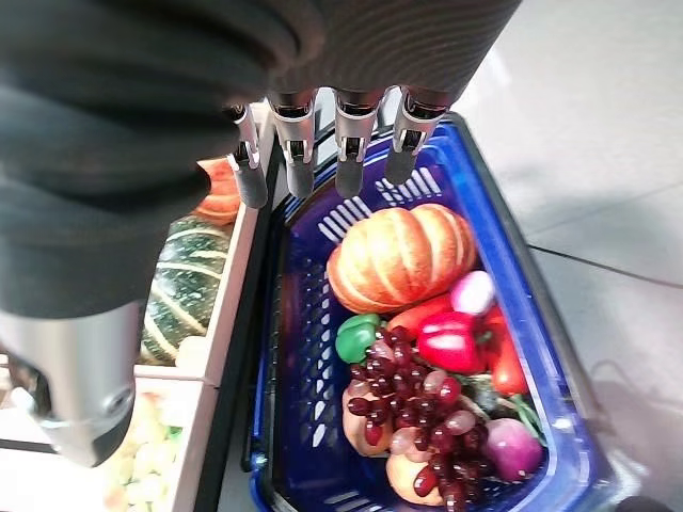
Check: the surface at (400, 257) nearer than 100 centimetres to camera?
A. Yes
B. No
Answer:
A
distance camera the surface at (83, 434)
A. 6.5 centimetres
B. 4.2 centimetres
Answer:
A
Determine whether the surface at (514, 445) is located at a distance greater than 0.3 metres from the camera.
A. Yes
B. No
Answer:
A
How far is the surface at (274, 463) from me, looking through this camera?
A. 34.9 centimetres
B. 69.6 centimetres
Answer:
A
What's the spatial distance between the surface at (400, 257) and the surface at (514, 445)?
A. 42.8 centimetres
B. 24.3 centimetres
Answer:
B
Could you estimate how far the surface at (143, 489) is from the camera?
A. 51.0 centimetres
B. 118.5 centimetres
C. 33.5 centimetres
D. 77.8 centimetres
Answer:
C
